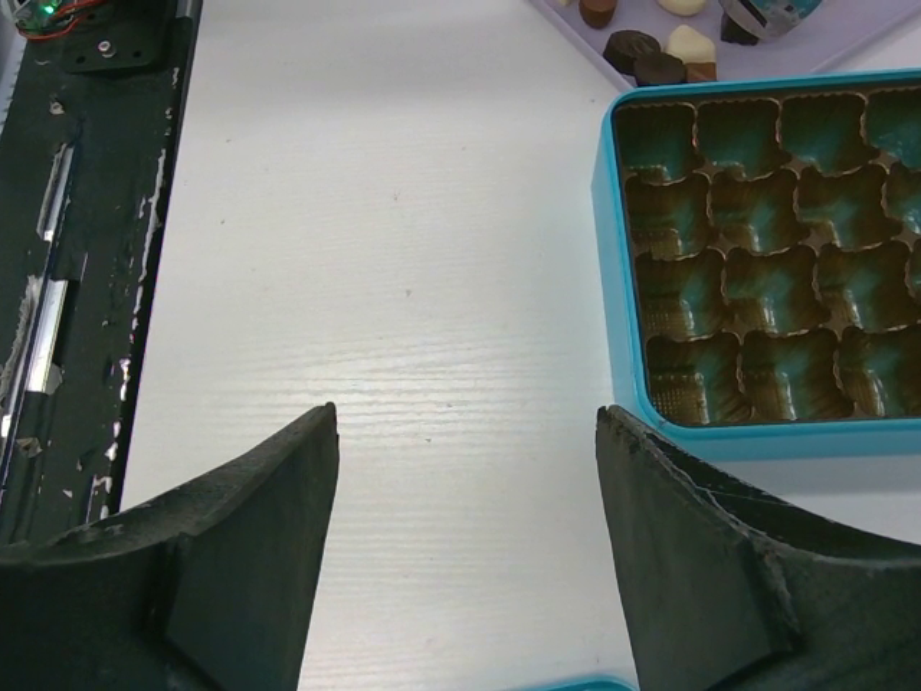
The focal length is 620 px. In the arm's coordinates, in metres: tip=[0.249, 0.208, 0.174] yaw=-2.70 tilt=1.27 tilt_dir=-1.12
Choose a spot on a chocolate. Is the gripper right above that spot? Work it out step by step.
Chocolate: at (629, 43)
Where the gripper would land: (486, 508)
Gap right in the picture ~ 0.092 m
Gap up in the picture ~ 0.277 m
Picture right, in the arm's axes = (cos(yaw), sin(yaw)) = (cos(-2.70), sin(-2.70)) = (-0.904, -0.427)
Picture up, in the arm's axes = (-sin(yaw), cos(yaw)) = (0.427, -0.904)
Move = gap right * picture right + gap up * picture up = 0.092 * (-0.904, -0.427) + 0.277 * (0.427, -0.904) = (0.035, -0.290) m
New position = tip + move = (0.249, 0.208) + (0.035, -0.290) = (0.284, -0.082) m
Distance to move = sqrt(0.035**2 + (-0.290)**2) = 0.292 m
Lined up (within 0.02 m)? 0.292 >= 0.02, so no
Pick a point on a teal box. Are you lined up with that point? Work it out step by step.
Teal box: at (841, 324)
Where the gripper would land: (486, 508)
Gap right in the picture ~ 0.160 m
Gap up in the picture ~ 0.072 m
Picture right, in the arm's axes = (cos(yaw), sin(yaw)) = (cos(-2.70), sin(-2.70)) = (-0.904, -0.427)
Picture up, in the arm's axes = (-sin(yaw), cos(yaw)) = (0.427, -0.904)
Move = gap right * picture right + gap up * picture up = 0.160 * (-0.904, -0.427) + 0.072 * (0.427, -0.904) = (-0.114, -0.133) m
New position = tip + move = (0.249, 0.208) + (-0.114, -0.133) = (0.135, 0.075) m
Distance to move = sqrt((-0.114)**2 + (-0.133)**2) = 0.175 m
Lined up (within 0.02 m)? 0.175 >= 0.02, so no
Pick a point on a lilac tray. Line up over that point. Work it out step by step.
Lilac tray: at (819, 42)
Where the gripper would land: (486, 508)
Gap right in the picture ~ 0.214 m
Gap up in the picture ~ 0.285 m
Picture right, in the arm's axes = (cos(yaw), sin(yaw)) = (cos(-2.70), sin(-2.70)) = (-0.904, -0.427)
Picture up, in the arm's axes = (-sin(yaw), cos(yaw)) = (0.427, -0.904)
Move = gap right * picture right + gap up * picture up = 0.214 * (-0.904, -0.427) + 0.285 * (0.427, -0.904) = (-0.072, -0.349) m
New position = tip + move = (0.249, 0.208) + (-0.072, -0.349) = (0.177, -0.141) m
Distance to move = sqrt((-0.072)**2 + (-0.349)**2) = 0.356 m
Lined up before the move (within 0.02 m)? 0.356 >= 0.02, so no
